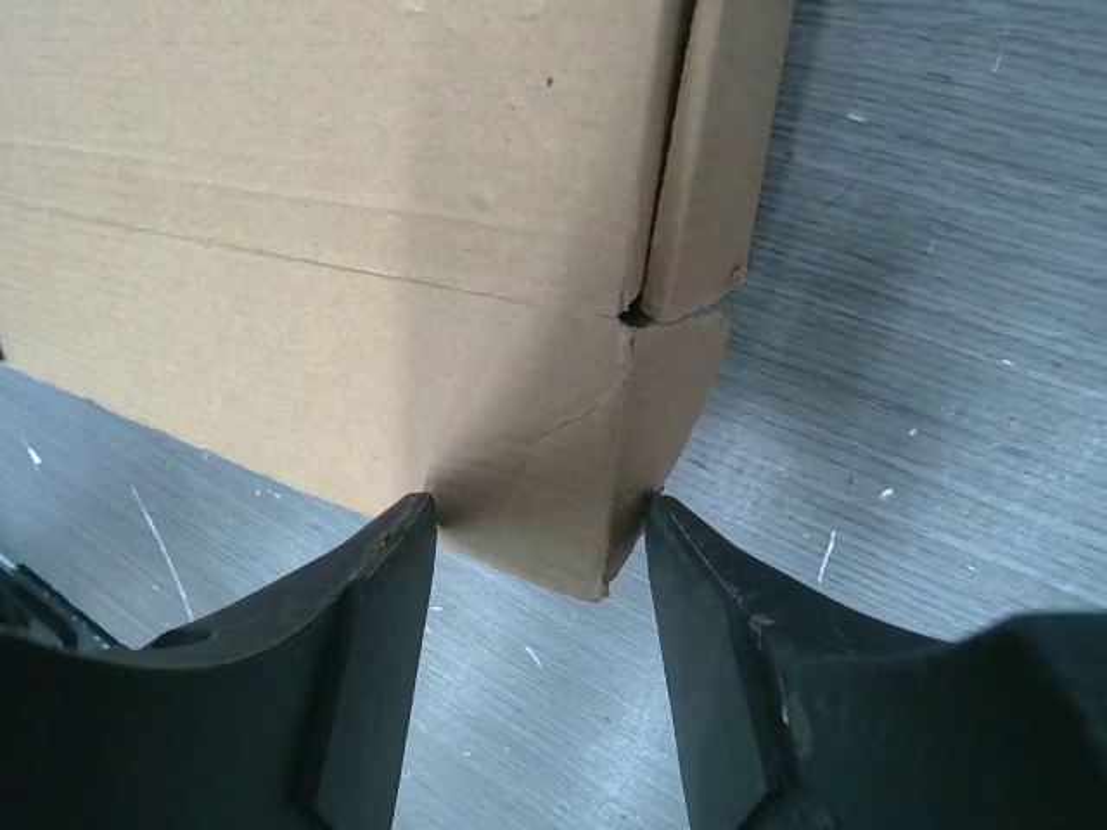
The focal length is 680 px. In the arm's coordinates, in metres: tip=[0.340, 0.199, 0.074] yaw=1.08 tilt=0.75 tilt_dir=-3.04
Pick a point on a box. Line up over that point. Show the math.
Box: pixel (377, 249)
Where the gripper would land: (534, 504)
Error right in the image ~ -0.028 m
Error up in the image ~ 0.054 m
Image right, in the arm's axes = (cos(yaw), sin(yaw)) = (cos(1.08), sin(1.08)) = (0.471, 0.882)
Image up, in the arm's axes = (-sin(yaw), cos(yaw)) = (-0.882, 0.471)
Move = error right * image right + error up * image up = -0.028 * (0.471, 0.882) + 0.054 * (-0.882, 0.471) = (-0.061, 0.001) m
New position = tip + move = (0.340, 0.199) + (-0.061, 0.001) = (0.279, 0.200) m
Distance to move = sqrt((-0.061)**2 + 0.001**2) = 0.061 m
Lined up to begin with (within 0.02 m)? 0.061 >= 0.02, so no
